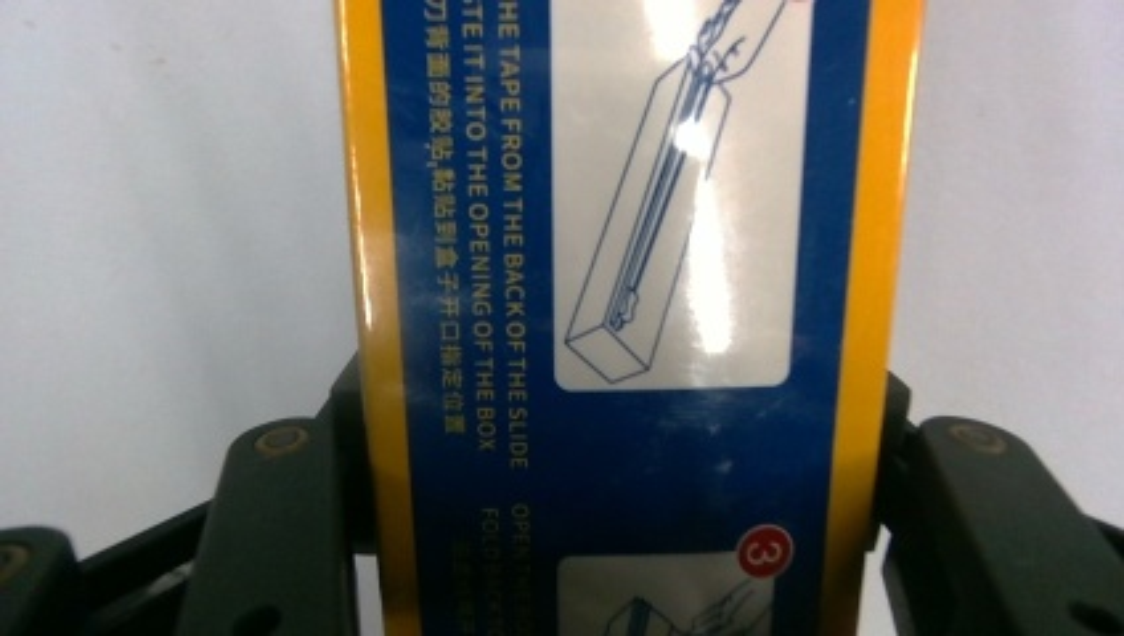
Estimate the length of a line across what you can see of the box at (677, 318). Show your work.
True span ≈ 6.4 cm
Opposite edges: (359, 318), (889, 318)
Span in pixels = 889 - 359 = 530 px
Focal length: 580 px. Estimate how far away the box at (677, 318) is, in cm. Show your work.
Distance = focal length × true span / span in pixels = 580 × 6.4 / 530 = 7.0 cm
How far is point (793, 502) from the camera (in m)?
0.07
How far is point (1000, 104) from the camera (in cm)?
14.6
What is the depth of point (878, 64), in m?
0.06
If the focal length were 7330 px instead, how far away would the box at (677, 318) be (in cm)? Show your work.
Distance = focal length × true span / span in pixels = 7330 × 6.4 / 530 = 88.5 cm
